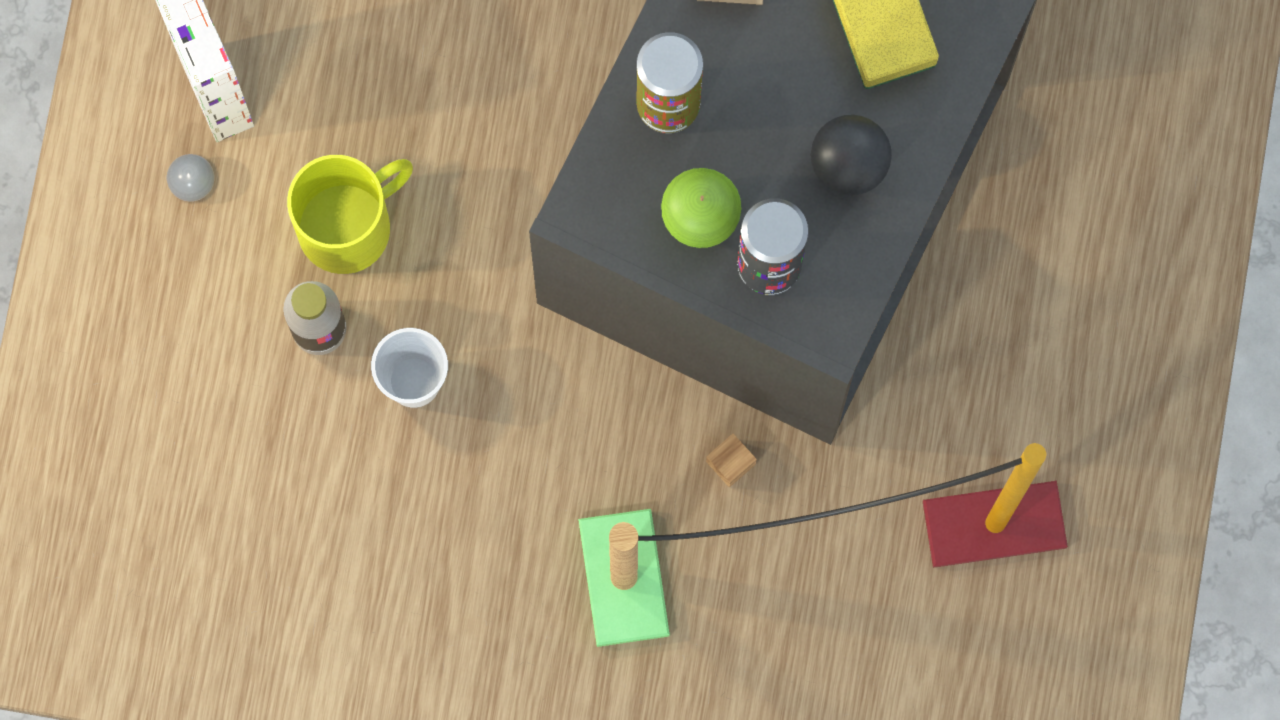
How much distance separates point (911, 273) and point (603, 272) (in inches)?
15.29

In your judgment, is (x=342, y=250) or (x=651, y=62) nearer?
(x=651, y=62)

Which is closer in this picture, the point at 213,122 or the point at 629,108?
the point at 629,108

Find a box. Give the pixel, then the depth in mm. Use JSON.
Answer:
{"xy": [206, 66], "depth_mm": 3650}

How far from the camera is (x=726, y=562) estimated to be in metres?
3.780

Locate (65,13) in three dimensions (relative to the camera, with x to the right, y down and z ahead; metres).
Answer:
(-0.644, -0.389, 4.769)

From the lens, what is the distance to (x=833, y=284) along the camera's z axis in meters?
3.517

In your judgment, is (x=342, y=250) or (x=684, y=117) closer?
(x=684, y=117)

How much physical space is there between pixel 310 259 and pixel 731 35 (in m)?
0.491

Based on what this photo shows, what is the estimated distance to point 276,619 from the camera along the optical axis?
12.369 ft

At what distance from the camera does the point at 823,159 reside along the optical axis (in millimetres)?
3480

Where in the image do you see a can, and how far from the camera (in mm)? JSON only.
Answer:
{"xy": [772, 246], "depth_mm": 3386}

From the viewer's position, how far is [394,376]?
3.807 meters

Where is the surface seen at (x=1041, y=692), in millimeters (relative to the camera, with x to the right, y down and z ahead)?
(355, 294, 3760)

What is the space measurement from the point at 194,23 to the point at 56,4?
1152mm

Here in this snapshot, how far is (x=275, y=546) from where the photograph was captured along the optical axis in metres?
3.782

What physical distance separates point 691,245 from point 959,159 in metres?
0.432

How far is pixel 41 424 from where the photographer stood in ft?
12.473

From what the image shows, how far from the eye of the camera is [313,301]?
12.118 feet
